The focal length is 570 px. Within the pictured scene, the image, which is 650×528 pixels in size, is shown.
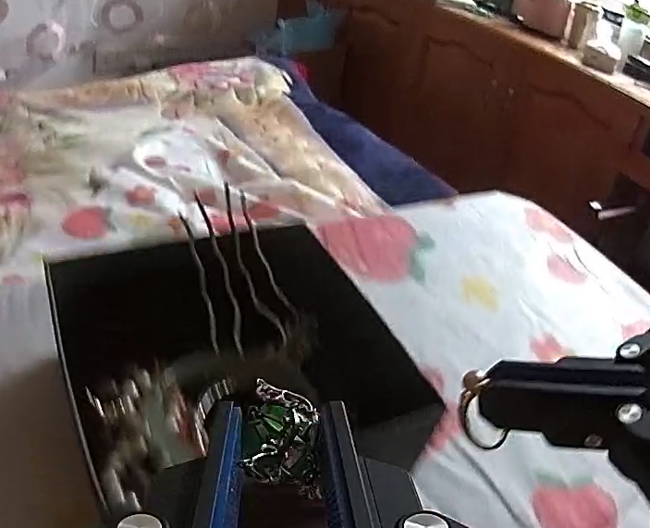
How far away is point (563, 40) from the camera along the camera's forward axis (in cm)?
151.2

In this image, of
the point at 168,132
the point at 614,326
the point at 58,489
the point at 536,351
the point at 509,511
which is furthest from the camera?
the point at 168,132

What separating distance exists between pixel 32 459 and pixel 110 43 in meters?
1.951

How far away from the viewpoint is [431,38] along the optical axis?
5.235 ft

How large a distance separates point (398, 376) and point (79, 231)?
657 millimetres

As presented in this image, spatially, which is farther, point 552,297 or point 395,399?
point 552,297

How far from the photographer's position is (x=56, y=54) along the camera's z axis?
5.683 ft

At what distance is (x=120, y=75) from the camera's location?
1.919 metres

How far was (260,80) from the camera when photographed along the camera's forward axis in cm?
128.0

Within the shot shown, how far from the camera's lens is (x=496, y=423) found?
0.546 feet

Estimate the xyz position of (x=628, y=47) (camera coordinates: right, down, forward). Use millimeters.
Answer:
(894, -629, 1408)

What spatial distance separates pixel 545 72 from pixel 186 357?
1.367 m

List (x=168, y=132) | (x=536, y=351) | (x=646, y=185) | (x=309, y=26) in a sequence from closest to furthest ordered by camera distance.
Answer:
(x=536, y=351) → (x=168, y=132) → (x=646, y=185) → (x=309, y=26)

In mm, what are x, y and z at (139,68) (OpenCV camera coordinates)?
(-676, -726, 1937)

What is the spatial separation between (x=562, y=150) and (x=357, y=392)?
1.293m

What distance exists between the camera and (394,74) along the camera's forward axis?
5.735 feet

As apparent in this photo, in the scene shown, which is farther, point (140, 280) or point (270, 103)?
point (270, 103)

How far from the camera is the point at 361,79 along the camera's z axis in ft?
6.124

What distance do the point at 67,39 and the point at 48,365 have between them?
1.859 metres

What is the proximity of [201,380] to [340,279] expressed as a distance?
76 mm

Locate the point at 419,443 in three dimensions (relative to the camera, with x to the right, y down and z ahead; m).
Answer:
(0.037, 0.068, 0.207)

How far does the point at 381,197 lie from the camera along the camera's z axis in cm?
102.5
